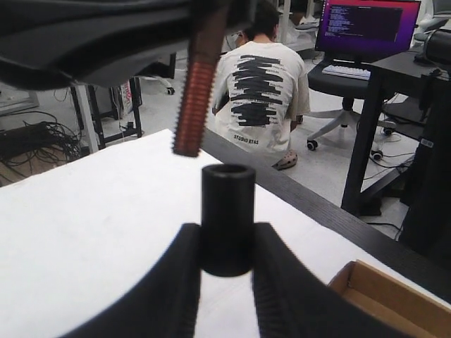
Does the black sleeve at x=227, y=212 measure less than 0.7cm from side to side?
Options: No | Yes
No
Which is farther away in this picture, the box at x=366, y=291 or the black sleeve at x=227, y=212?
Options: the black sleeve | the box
the box
